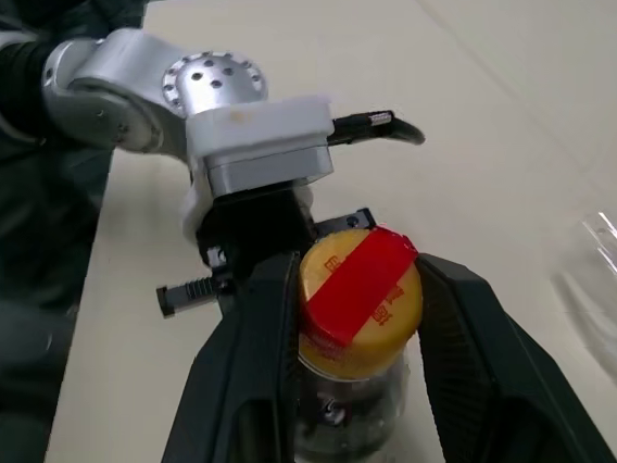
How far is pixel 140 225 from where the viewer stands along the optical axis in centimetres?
32.1

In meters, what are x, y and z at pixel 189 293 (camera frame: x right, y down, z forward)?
(-0.049, 0.025, 0.178)

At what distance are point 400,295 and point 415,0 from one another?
608 mm

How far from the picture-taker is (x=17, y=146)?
0.28 meters

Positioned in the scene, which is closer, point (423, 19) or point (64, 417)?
point (64, 417)

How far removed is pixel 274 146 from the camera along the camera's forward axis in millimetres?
143

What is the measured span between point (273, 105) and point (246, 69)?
10.3 cm

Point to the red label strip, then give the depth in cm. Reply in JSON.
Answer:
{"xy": [360, 282], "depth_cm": 8.5}

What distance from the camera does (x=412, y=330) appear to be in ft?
0.28

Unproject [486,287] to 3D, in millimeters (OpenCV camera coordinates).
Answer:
(32, 10, 77)

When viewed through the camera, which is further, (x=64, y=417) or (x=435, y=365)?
(x=64, y=417)

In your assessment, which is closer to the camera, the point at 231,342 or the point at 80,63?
the point at 231,342

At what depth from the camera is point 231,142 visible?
13.8 cm

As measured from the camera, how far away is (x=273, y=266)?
88 mm

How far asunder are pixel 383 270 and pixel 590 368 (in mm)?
222

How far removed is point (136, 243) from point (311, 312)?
26.1 cm

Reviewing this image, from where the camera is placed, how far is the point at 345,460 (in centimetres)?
12.8

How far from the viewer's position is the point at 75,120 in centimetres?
24.3
